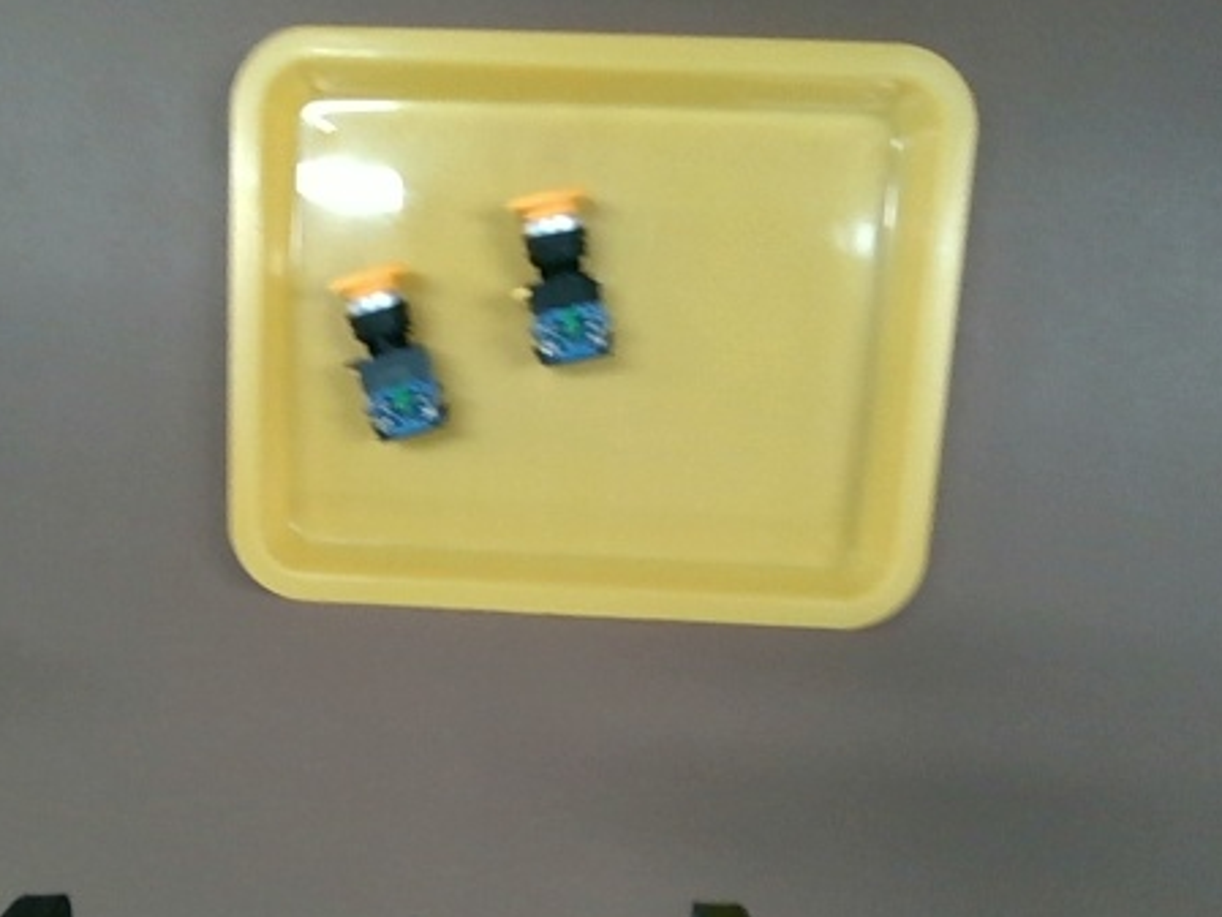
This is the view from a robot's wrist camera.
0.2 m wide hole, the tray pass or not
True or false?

False

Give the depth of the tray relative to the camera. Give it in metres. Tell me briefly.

In this image, the depth of the tray is roughly 0.518 m.

